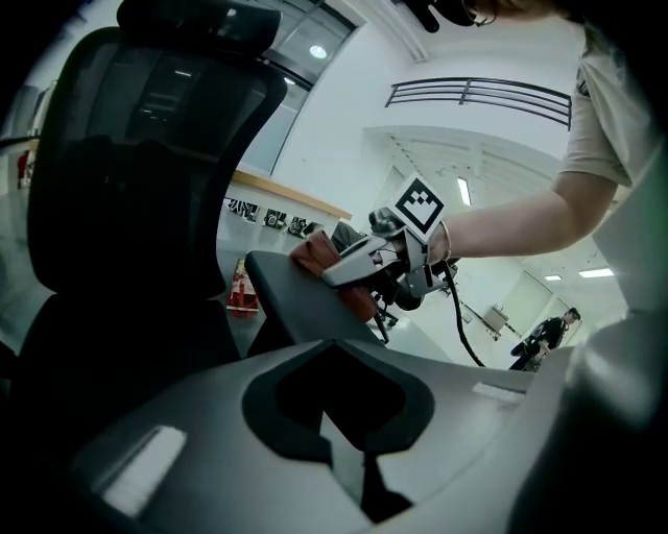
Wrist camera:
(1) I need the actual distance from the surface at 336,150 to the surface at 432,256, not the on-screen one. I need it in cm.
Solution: approximately 307.4cm
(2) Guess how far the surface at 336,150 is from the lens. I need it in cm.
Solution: approximately 248.6cm
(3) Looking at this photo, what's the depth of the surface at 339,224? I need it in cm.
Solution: approximately 107.6cm
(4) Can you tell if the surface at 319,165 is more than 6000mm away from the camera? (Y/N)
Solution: N
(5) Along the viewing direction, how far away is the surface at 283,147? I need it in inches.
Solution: approximately 83.3in
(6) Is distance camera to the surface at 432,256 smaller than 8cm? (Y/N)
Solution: N
